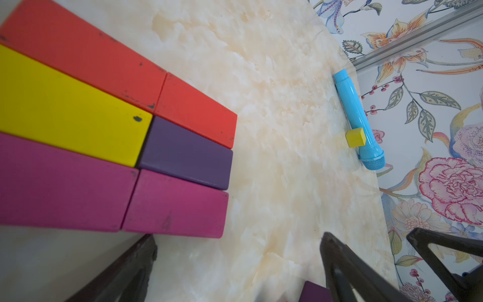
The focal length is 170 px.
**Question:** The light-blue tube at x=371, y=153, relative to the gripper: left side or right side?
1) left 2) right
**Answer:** 2

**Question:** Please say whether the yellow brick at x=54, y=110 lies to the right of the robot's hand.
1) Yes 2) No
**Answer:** 2

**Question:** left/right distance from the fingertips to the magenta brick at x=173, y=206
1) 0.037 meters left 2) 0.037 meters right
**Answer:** 1

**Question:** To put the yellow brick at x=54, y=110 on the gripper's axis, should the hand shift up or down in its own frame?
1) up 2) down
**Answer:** 1

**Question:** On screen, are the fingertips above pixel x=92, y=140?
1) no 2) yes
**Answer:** 1

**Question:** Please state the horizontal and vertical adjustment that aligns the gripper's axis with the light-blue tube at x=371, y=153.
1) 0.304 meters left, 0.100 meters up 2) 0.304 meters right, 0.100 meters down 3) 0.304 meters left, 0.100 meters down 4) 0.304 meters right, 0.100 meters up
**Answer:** 2

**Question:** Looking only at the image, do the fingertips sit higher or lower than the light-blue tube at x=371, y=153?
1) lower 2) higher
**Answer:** 1

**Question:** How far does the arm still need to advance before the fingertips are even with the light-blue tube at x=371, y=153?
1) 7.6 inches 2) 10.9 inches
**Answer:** 2

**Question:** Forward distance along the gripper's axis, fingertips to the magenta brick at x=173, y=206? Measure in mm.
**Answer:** 9 millimeters

